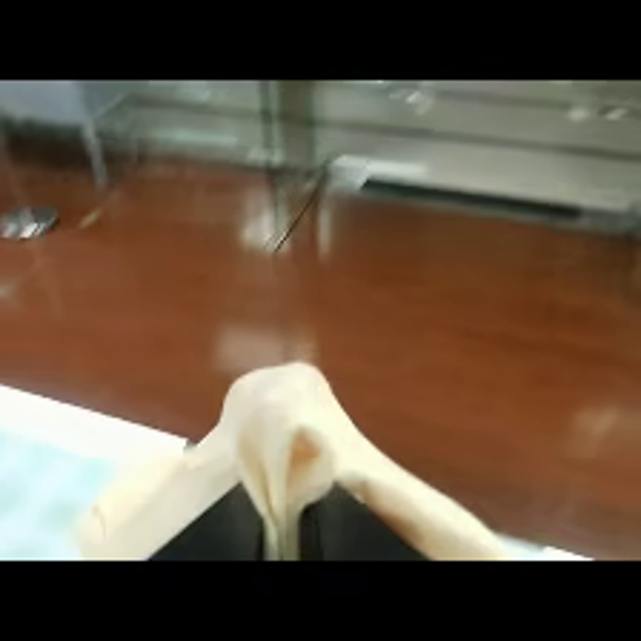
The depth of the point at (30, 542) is 76 centimeters.
